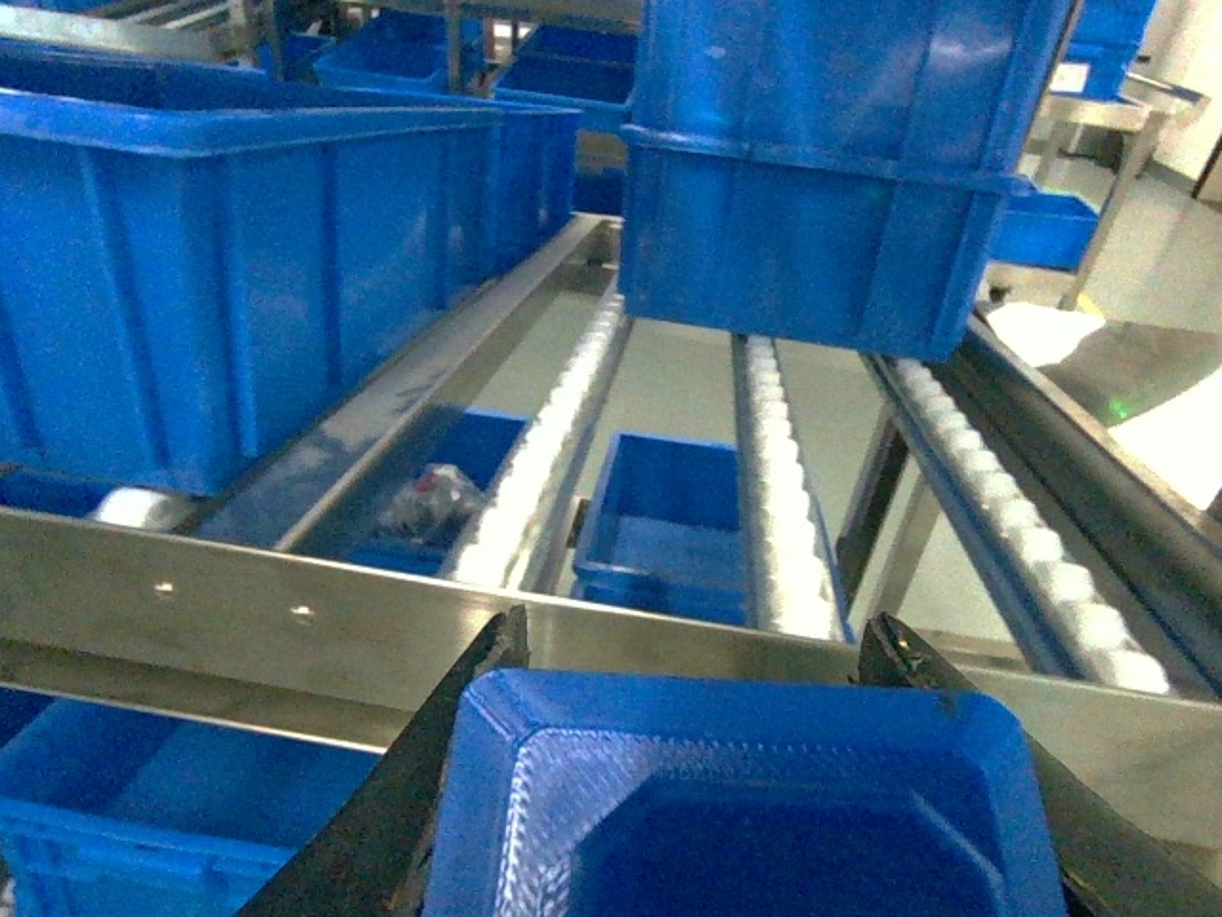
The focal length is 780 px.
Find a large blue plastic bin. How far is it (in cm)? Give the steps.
Pixel: (749, 237)
Edges: (626, 220), (981, 270)
Span in pixels = √((981 − 626)² + (270 − 220)²) = 359 px
Real span ≈ 31.7 cm
Depth = focal length × real span ÷ span in pixels = 780 × 31.7 ÷ 359 = 68.9 cm
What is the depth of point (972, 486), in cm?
51.0
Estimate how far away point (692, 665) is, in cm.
28.7
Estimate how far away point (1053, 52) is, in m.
0.588
